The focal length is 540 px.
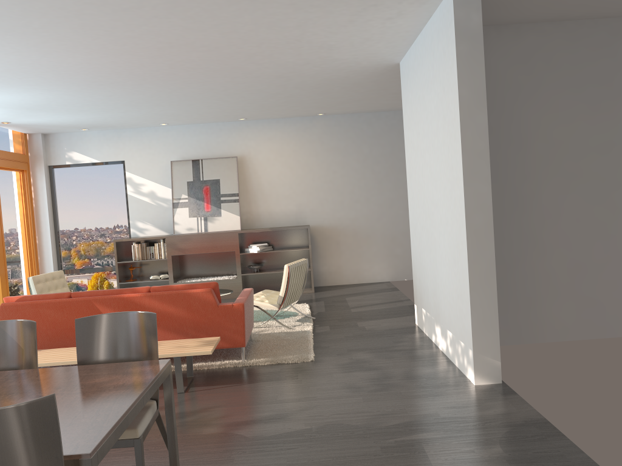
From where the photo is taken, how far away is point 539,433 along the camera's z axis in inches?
133

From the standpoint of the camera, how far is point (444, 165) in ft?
15.6

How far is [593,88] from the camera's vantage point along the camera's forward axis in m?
5.27

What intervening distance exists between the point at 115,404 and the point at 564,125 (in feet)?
15.7

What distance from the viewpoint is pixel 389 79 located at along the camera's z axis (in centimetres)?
729

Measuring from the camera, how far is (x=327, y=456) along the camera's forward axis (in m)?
3.28

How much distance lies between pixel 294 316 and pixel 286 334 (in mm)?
1015

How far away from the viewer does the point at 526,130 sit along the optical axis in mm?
5276

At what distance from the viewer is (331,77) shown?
6.92 m

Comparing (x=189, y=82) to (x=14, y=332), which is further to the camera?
(x=189, y=82)

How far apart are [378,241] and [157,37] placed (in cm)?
609

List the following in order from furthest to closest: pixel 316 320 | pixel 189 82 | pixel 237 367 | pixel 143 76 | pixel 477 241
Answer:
pixel 316 320 → pixel 189 82 → pixel 143 76 → pixel 237 367 → pixel 477 241

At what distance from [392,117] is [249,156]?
274 centimetres

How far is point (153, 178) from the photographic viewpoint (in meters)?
9.89

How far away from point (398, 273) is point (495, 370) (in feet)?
18.8

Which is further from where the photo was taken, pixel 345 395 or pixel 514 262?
pixel 514 262

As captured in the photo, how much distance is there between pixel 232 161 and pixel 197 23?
5191 millimetres

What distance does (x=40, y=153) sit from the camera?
31.8 ft

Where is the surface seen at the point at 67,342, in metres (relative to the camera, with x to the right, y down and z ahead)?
(-2.35, 1.10, 5.20)

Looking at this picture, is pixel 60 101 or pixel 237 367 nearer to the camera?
pixel 237 367

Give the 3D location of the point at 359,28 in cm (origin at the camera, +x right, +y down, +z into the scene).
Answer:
(46, -187, 503)

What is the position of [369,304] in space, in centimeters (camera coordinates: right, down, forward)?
(86, 113, 793)

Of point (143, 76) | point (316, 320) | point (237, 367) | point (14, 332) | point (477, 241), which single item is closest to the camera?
point (14, 332)
